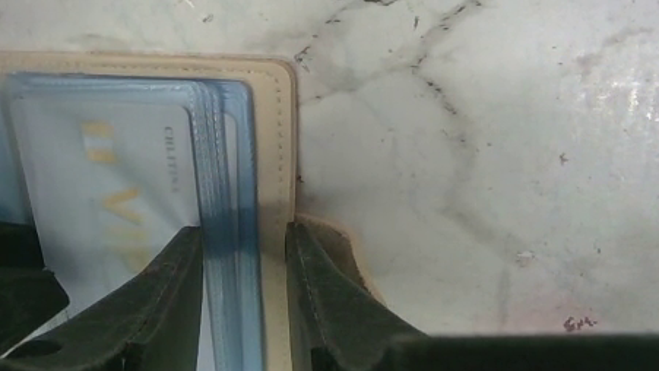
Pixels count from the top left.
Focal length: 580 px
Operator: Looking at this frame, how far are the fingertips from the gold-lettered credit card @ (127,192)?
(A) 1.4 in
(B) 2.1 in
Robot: A
